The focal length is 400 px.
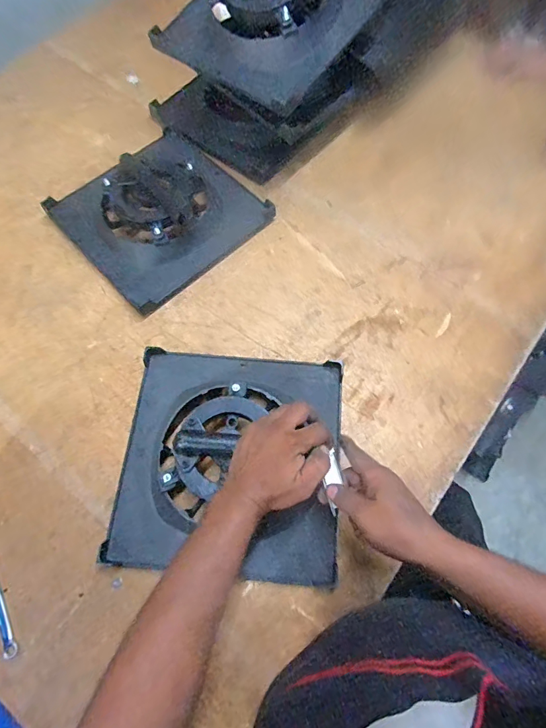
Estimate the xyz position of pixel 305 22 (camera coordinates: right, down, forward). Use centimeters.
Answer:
(4.9, -51.4, 60.5)

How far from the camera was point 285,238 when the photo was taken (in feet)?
2.33

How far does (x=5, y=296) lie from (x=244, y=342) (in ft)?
1.30

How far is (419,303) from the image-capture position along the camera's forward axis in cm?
66.0

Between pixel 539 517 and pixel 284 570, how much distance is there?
3.909ft

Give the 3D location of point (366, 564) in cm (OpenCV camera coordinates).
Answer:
(12.2, 26.3, 52.7)

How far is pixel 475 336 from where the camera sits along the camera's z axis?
2.089 ft

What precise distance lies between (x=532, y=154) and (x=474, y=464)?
928 millimetres

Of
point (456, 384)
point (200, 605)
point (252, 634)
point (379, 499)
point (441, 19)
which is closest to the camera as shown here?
point (200, 605)

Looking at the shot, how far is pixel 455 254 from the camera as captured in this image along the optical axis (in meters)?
0.69

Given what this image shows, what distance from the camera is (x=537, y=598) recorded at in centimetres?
33.6

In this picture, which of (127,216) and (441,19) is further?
(441,19)

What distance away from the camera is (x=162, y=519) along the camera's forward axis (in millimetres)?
523

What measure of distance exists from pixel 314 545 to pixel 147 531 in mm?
217

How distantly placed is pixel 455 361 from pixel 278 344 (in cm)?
27.4

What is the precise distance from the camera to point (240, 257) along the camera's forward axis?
698mm

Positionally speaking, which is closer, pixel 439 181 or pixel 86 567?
pixel 86 567

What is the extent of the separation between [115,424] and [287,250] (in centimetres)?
39.9

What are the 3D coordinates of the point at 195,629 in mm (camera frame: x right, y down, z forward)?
(-65, 223, 337)

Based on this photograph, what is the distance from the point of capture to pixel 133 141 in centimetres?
82.5

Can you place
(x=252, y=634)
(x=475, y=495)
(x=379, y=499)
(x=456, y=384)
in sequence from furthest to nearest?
(x=475, y=495) → (x=456, y=384) → (x=252, y=634) → (x=379, y=499)

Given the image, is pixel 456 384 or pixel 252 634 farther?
pixel 456 384

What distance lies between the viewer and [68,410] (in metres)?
0.58
